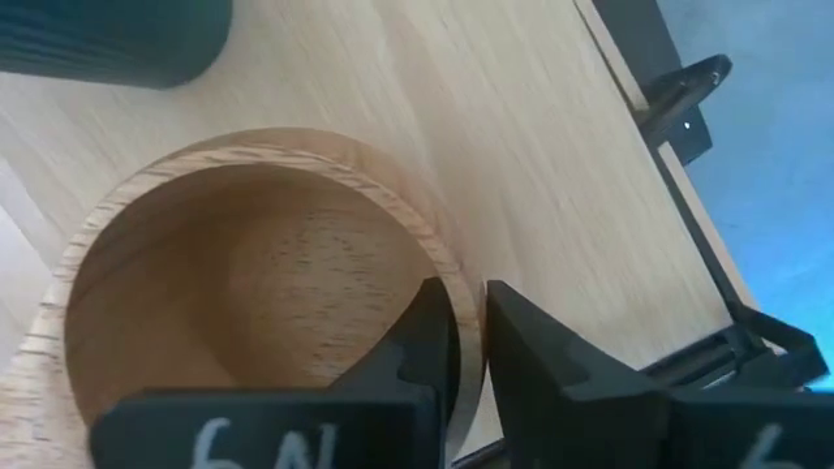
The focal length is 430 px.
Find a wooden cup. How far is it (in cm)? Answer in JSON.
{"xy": [250, 259], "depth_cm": 12.1}
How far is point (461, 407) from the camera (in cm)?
8.3
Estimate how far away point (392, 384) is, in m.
0.06
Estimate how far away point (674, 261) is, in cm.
14.4
